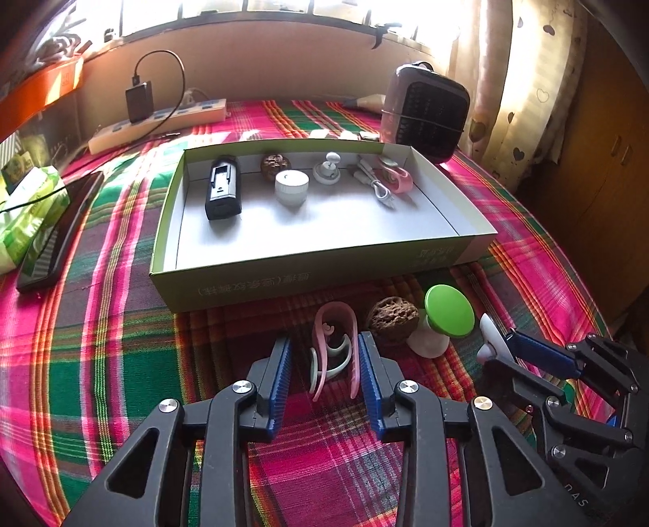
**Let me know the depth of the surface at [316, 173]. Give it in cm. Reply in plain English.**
The distance between the lens and the surface at [316, 173] is 21.1 centimetres.

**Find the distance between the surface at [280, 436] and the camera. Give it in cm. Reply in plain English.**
The distance between the lens and the surface at [280, 436] is 9.8 centimetres.

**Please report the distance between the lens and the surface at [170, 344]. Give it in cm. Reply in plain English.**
The surface at [170, 344] has a depth from the camera of 11.4 centimetres.

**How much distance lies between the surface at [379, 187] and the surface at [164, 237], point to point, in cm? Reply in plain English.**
In the real scene, the surface at [379, 187] and the surface at [164, 237] are separated by 18.9 centimetres, point to point.

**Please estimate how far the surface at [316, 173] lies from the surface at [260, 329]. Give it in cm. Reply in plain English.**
The distance from the surface at [316, 173] to the surface at [260, 329] is 14.9 centimetres.

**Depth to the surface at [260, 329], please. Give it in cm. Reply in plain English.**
The distance between the lens and the surface at [260, 329] is 13.0 centimetres.

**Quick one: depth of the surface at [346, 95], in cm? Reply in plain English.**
Looking through the camera, the surface at [346, 95] is about 48.3 centimetres away.

